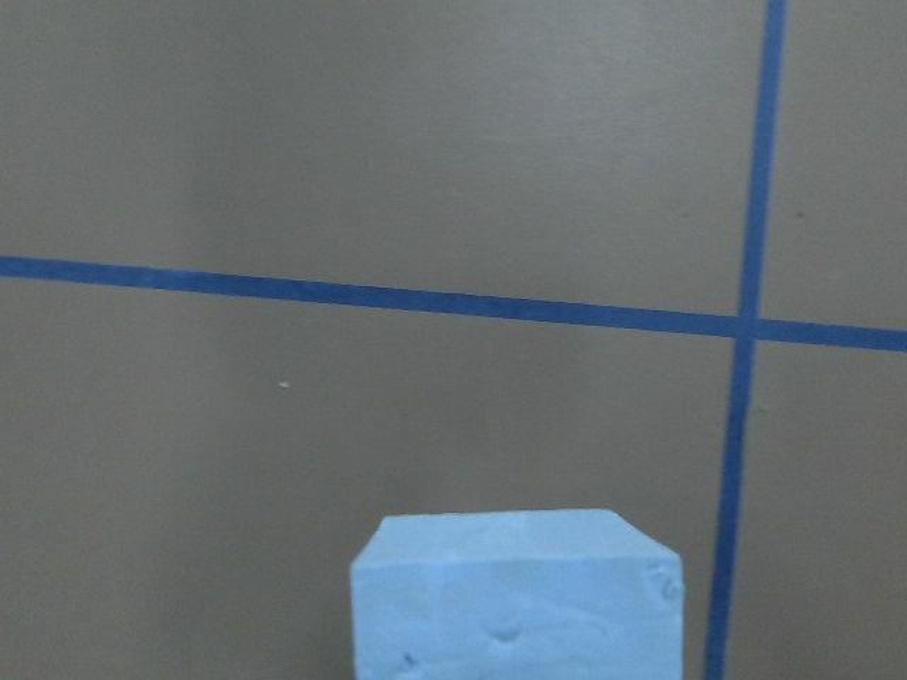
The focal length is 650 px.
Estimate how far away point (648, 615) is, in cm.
15.5
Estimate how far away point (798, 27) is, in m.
0.32
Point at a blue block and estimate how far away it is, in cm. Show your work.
Position in the image: (543, 594)
Endpoints: (352, 594), (682, 594)
Apparent span = 682 - 352 = 330 px
True span ≈ 7.8 cm
Depth = focal length · true span / apparent span = 650 · 7.8 / 330 = 15.4 cm
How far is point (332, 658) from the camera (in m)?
0.30
